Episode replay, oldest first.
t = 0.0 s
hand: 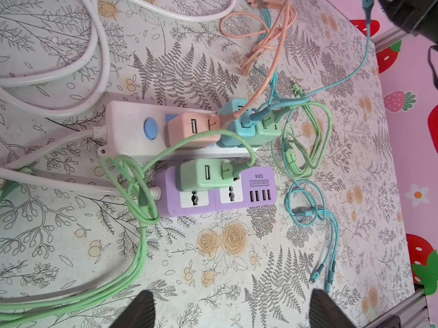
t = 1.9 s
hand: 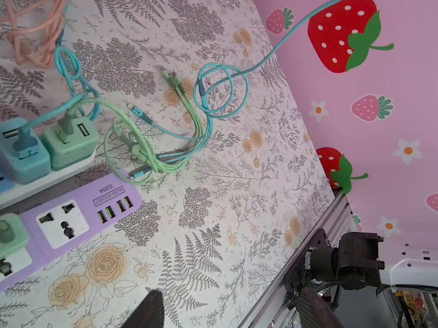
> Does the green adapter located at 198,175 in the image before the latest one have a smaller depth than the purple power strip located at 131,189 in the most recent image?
yes
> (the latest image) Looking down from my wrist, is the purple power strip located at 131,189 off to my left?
yes
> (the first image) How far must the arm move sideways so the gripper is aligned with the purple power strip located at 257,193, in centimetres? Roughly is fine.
right: 3 centimetres
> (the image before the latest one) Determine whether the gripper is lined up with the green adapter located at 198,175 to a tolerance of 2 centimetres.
no
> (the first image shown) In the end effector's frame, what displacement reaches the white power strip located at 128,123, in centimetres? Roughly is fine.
left: 10 centimetres, up: 2 centimetres, forward: 16 centimetres
